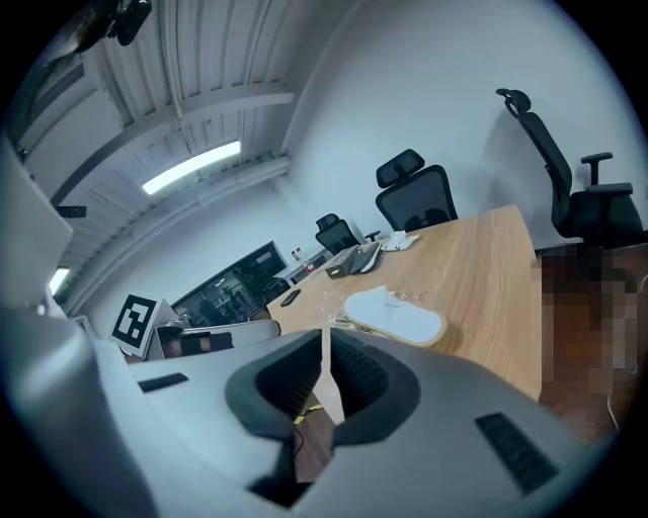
> I need to know which of the point at (209,182) and the point at (350,150) is farther from the camera.
The point at (209,182)
> how much deeper in the frame is the point at (299,187) than the point at (365,197)
0.95 metres
> The point at (365,197) is how far from the point at (221,206)?
2.59 metres
> I need to know if the point at (434,146) is closer than 0.54 metres to the camera.
No
